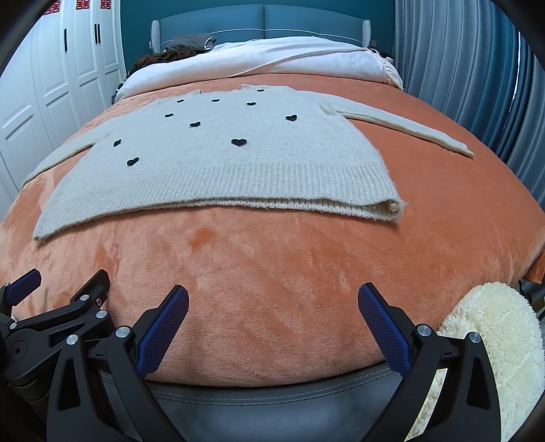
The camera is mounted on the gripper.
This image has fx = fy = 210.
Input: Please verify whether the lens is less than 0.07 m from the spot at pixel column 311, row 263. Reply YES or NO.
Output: NO
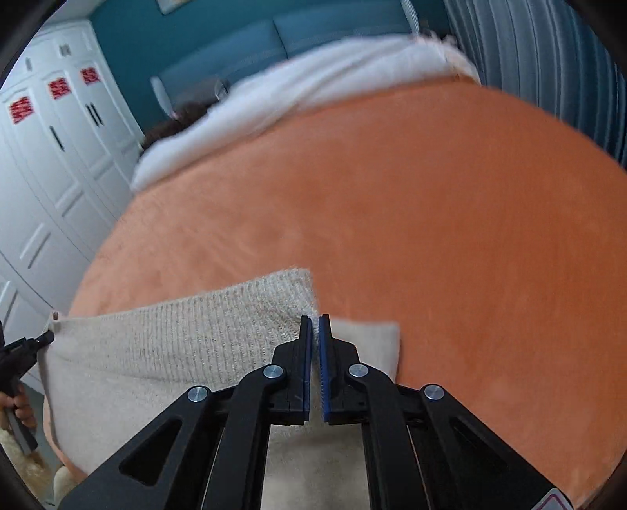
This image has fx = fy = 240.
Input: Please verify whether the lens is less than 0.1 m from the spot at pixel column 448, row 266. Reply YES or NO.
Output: NO
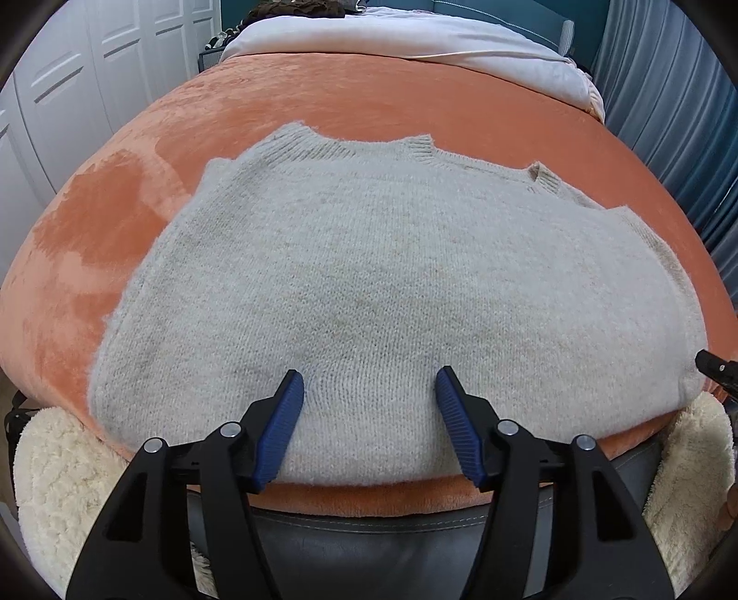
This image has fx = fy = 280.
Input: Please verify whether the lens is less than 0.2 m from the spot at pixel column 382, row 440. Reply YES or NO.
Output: YES
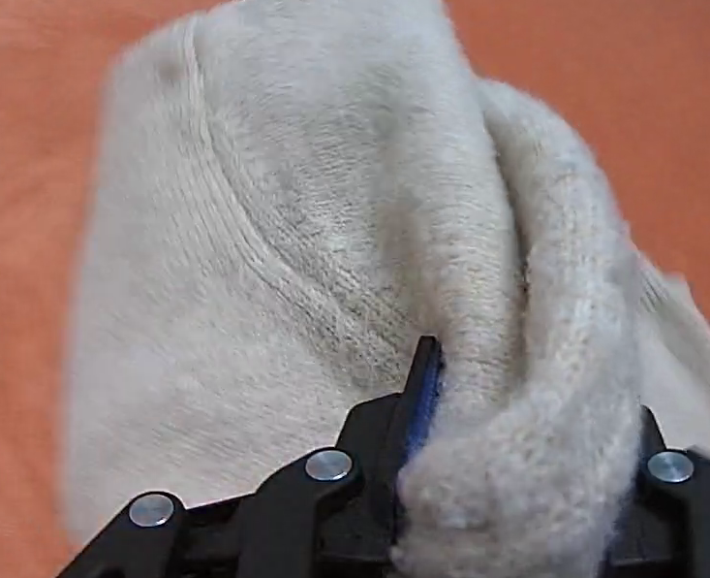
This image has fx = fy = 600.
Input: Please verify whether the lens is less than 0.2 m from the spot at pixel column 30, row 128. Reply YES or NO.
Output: NO
